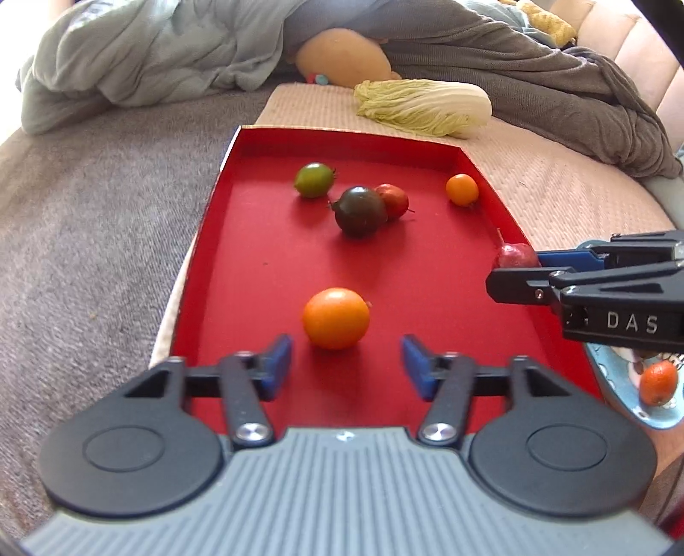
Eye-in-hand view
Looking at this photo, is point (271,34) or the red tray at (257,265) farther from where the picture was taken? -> point (271,34)
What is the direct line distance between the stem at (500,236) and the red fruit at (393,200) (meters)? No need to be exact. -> approx. 0.10 m
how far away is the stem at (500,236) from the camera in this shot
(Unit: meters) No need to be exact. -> approx. 0.26 m
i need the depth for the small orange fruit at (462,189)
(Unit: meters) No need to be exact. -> approx. 0.28 m
